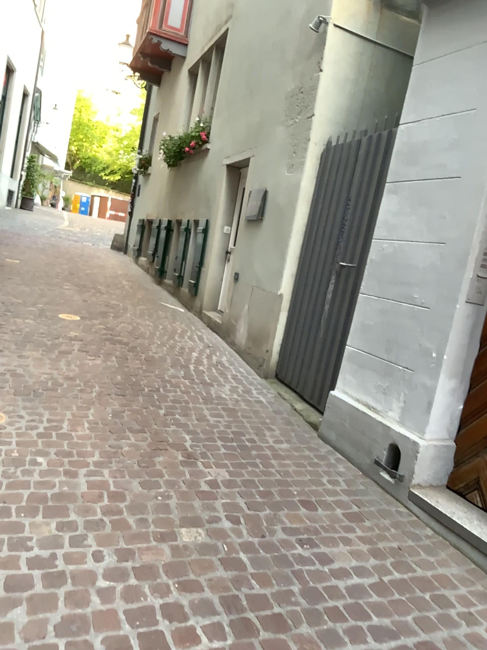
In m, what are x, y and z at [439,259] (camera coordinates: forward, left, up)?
(2.91, -1.05, 0.32)

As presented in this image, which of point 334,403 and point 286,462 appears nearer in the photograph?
point 286,462

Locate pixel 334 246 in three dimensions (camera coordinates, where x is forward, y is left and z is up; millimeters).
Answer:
(4148, -705, 547)

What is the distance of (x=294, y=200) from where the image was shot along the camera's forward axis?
183 inches

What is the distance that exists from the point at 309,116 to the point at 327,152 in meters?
0.43

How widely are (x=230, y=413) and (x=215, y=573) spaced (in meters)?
1.78

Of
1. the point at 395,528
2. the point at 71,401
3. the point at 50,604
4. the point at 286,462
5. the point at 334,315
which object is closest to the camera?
the point at 50,604

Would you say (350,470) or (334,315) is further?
(334,315)

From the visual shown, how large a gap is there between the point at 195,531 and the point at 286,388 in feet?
7.88

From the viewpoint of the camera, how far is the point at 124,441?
2.98 m

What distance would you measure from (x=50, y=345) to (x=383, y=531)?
3.04 metres

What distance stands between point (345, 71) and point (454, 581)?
392 cm

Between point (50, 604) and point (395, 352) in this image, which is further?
point (395, 352)

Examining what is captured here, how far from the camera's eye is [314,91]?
4621mm

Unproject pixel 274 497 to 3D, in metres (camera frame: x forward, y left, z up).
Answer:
(2.67, -0.15, -0.89)

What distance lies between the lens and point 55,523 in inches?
84.4

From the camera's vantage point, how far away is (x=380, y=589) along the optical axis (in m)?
2.11

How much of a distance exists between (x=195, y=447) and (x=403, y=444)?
115 centimetres

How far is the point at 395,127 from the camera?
3.54m

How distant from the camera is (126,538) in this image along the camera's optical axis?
2.13 metres

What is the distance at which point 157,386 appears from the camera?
4020 millimetres

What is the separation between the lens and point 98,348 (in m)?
4.64

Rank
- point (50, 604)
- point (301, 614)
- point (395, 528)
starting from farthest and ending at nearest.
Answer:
point (395, 528) > point (301, 614) > point (50, 604)
